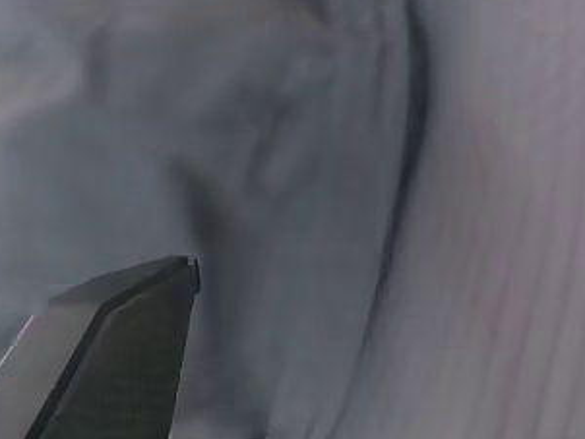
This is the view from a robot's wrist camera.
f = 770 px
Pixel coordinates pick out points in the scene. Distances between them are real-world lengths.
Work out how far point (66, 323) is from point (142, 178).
6.3 cm
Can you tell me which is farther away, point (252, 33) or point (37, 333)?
point (252, 33)
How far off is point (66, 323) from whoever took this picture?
7.7 cm
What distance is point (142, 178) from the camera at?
13.7 cm
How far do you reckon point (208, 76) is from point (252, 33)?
1.1 cm
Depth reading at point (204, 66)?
13.3 cm
